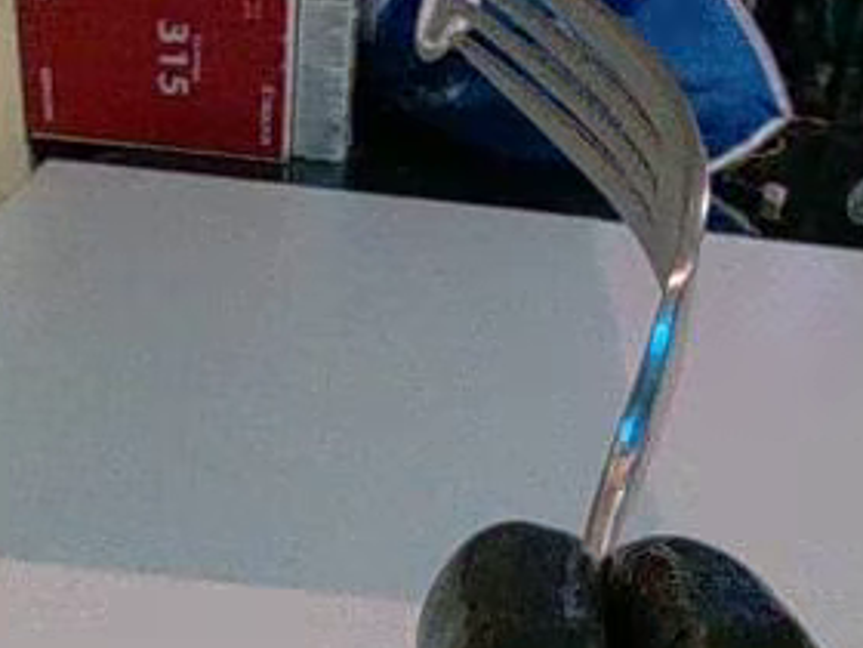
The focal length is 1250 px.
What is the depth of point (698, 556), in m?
0.09
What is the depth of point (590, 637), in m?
0.08
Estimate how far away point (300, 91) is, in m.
0.72
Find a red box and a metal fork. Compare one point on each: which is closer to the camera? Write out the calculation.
Red box: pixel (143, 50), depth ≈ 69.6 cm
Metal fork: pixel (587, 81), depth ≈ 12.2 cm
Depths: 12.2 < 69.6
Closer: metal fork
